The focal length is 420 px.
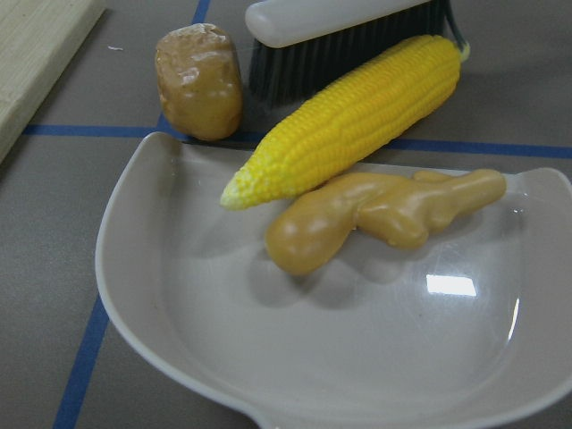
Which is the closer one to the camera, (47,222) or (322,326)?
(322,326)

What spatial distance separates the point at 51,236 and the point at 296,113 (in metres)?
0.158

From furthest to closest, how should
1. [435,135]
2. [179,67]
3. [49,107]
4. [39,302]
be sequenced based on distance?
[49,107]
[435,135]
[179,67]
[39,302]

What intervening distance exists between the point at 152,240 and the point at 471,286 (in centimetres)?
17.5

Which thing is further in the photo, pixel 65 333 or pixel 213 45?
pixel 213 45

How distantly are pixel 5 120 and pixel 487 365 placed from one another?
1.047 feet

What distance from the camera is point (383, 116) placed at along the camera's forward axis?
237 millimetres

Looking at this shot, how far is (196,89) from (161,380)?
0.515 ft

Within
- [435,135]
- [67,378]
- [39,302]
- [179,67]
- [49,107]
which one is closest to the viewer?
[67,378]

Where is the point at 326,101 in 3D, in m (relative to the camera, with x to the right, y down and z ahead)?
(0.022, -0.064, 0.232)

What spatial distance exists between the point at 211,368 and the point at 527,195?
0.658 feet

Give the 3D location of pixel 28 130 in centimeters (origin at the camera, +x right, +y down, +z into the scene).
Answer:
(-18.0, -6.1, 28.9)

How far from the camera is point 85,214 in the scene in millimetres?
249

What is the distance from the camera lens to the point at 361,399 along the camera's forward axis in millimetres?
188

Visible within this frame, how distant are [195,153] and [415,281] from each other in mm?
157

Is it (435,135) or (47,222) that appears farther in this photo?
(435,135)

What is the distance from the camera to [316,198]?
21.5cm

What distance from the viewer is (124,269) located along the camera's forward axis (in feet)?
0.683

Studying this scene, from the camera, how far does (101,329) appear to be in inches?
8.24

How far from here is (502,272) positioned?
0.727 feet

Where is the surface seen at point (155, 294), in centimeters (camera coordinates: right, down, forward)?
(-6.8, 4.0, 21.7)

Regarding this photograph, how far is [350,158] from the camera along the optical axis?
234 millimetres

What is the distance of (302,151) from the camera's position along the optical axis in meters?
0.217
